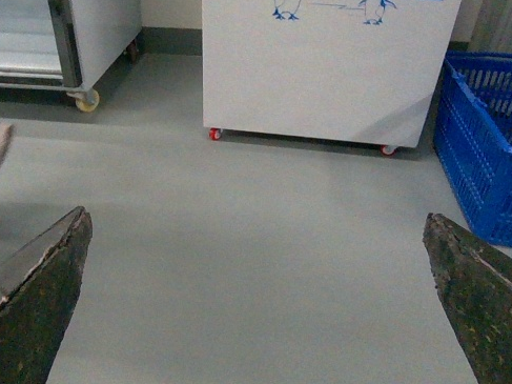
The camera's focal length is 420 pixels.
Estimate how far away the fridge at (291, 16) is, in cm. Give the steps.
True size ≈ 50.7 cm
Endpoints: (203, 16), (455, 16)
Apparent size = 455 - 203 = 252 px
Depth = focal length * true size / apparent size = 420 * 50.7 / 252 = 84.5 cm
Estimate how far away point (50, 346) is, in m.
0.08
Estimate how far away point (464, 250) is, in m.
0.09
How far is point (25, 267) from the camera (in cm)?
7.5
